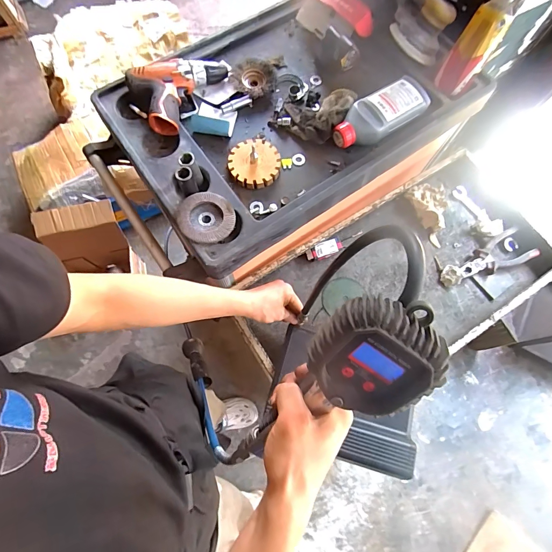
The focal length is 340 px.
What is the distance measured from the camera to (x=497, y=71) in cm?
68.9

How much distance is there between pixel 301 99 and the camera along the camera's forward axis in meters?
0.620

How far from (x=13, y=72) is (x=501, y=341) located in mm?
2349

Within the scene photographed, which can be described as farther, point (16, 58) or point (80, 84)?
point (16, 58)

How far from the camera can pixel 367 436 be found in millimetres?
559

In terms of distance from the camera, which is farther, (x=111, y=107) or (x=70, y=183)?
(x=70, y=183)

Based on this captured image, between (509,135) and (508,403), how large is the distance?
927 millimetres

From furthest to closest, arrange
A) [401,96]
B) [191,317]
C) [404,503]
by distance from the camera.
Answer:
[404,503], [401,96], [191,317]

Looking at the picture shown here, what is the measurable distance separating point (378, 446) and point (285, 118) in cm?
57.8

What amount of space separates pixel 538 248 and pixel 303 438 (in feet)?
2.315

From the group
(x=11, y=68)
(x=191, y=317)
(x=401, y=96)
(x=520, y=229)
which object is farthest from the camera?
(x=11, y=68)

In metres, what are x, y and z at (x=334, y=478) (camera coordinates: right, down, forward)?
(0.202, 0.693, 1.166)

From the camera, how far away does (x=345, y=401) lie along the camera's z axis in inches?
10.07

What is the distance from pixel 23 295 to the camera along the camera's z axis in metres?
0.278

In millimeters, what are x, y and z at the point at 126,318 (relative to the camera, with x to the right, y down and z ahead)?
(-184, 53, 419)

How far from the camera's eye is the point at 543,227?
1247 mm

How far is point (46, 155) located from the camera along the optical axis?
1234 millimetres

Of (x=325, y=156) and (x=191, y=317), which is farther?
(x=325, y=156)

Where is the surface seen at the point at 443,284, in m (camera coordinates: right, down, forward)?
(0.352, 0.018, 0.716)

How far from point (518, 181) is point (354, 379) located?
134.8cm

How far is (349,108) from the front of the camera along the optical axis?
579 mm

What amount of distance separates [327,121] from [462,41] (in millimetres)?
267

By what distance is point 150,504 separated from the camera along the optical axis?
31.3cm
